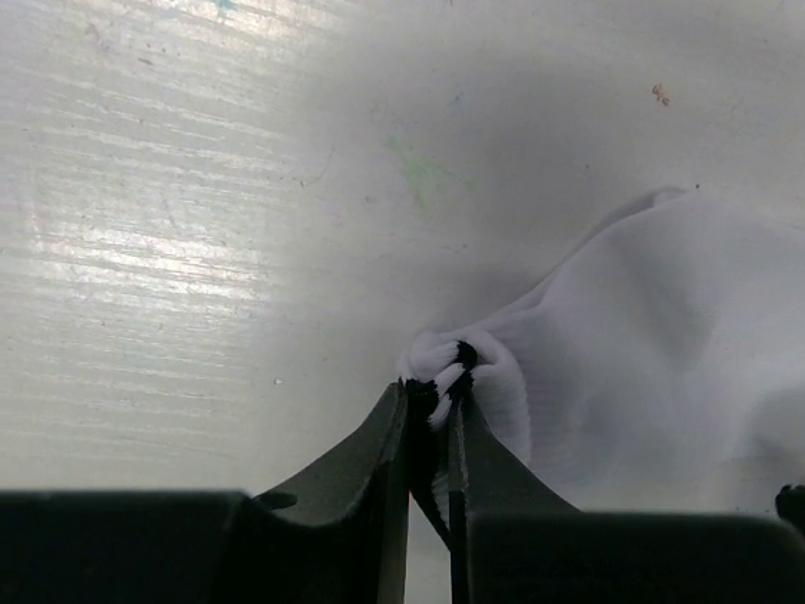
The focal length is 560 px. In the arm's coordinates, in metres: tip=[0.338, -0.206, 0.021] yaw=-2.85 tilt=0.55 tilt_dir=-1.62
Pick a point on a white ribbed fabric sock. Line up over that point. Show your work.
White ribbed fabric sock: at (712, 356)
Spot straight below the gripper: (434, 398)
Gap right in the image ≈ 0.087 m
Gap up in the image ≈ 0.003 m
Image right, in the arm's axes = (cos(yaw), sin(yaw)) = (cos(-2.85), sin(-2.85)) = (-0.958, -0.287)
Image up, in the arm's axes = (-sin(yaw), cos(yaw)) = (0.287, -0.958)
Move = gap right × image right + gap up × image up = 0.087 × (-0.958, -0.287) + 0.003 × (0.287, -0.958) = (-0.082, -0.028) m
Goal = tip + move = (0.338, -0.206) + (-0.082, -0.028) = (0.256, -0.234) m
Length of the move = √((-0.082)² + (-0.028)²) = 0.087 m
Lined up already (within 0.02 m)? 0.087 ≥ 0.02, so no
